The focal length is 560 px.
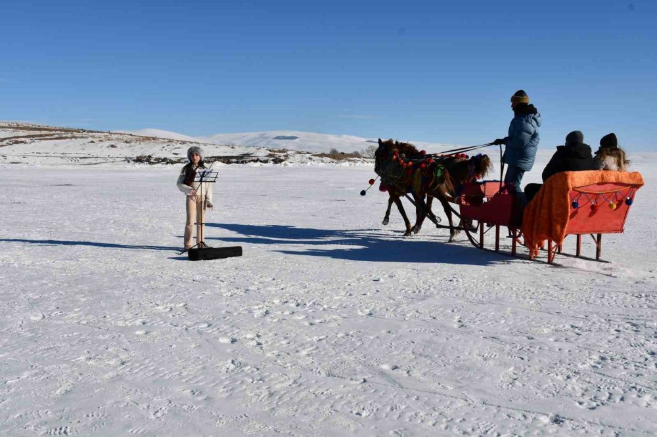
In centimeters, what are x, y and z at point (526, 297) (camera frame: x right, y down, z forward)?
(183, 73, 523)

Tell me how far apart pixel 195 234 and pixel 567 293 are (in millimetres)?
6476

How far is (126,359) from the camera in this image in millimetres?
3625

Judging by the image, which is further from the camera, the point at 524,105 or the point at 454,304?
the point at 524,105

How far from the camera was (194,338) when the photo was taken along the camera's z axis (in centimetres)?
405

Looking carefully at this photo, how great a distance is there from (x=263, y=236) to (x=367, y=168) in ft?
111

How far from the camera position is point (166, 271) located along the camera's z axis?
6.42 m

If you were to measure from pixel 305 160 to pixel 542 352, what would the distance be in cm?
4638

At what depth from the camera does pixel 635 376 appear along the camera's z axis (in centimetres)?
336

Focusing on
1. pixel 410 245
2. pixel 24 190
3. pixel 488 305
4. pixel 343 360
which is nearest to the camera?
pixel 343 360

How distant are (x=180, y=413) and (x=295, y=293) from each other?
254 cm

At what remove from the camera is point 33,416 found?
113 inches

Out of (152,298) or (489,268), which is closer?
(152,298)

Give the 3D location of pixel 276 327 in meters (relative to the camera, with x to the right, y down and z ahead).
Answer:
(-0.40, 0.83, 4.30)

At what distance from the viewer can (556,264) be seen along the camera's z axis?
674 centimetres

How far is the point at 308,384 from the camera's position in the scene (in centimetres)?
325

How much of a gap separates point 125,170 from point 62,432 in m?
36.1

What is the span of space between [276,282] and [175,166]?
121 feet

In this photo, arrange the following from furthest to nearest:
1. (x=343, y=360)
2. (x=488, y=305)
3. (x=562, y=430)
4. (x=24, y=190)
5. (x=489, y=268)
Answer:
(x=24, y=190) > (x=489, y=268) > (x=488, y=305) > (x=343, y=360) > (x=562, y=430)

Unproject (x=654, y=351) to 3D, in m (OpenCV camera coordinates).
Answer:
(2.17, 0.89, 3.76)

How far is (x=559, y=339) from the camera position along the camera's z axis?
4.02 m

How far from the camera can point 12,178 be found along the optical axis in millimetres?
24500

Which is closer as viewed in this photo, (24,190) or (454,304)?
(454,304)
